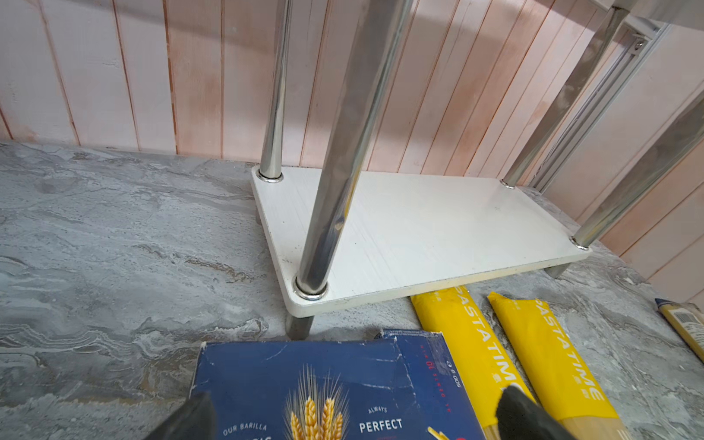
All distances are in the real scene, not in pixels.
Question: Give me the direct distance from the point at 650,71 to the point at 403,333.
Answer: 30.7 in

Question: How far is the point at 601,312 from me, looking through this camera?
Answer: 17.0 in

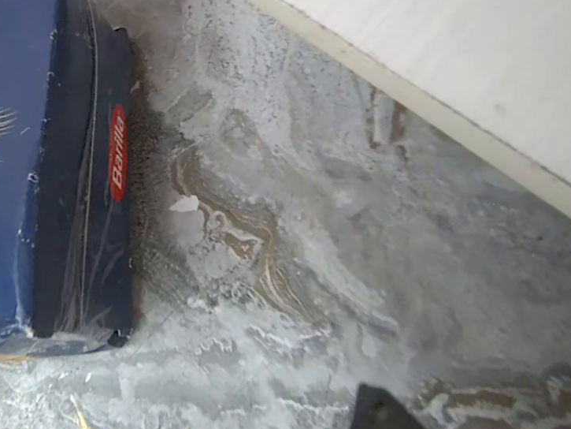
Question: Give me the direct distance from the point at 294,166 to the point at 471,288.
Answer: 2.8 in

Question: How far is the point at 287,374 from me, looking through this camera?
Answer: 8.4 in

